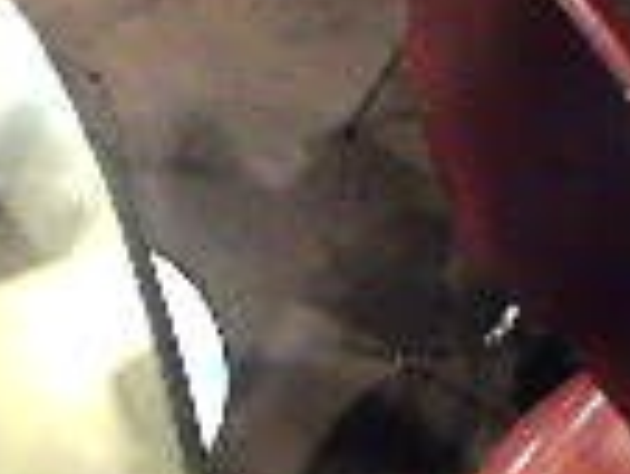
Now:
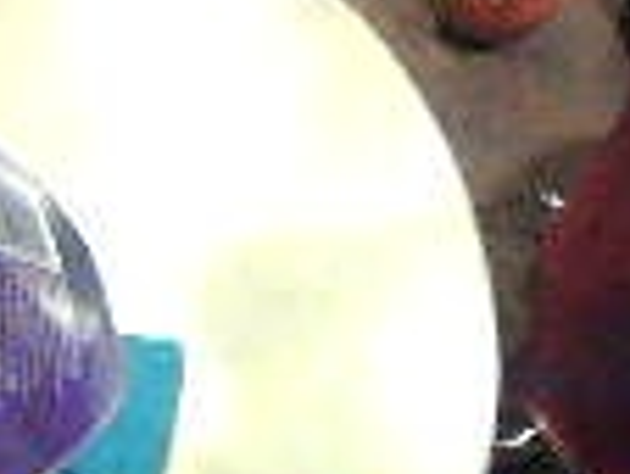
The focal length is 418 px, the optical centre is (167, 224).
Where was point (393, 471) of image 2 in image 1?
[25, 454]
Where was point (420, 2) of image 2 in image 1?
out of view
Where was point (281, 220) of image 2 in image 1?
out of view
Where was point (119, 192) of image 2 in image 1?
out of view
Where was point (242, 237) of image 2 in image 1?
out of view
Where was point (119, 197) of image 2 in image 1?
out of view
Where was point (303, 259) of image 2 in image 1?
out of view
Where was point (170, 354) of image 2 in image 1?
out of view
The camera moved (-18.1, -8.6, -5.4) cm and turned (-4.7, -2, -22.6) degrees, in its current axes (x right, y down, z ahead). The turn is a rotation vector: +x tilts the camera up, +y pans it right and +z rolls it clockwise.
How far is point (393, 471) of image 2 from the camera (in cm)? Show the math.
Same point in image 1: (25, 454)
Lens distortion: too large to triangulate
Estimated depth ≈ 18.1 cm
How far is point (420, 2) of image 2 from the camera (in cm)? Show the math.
Same point in image 1: out of view, so can't triangulate
Estimated depth ≈ 104.0 cm
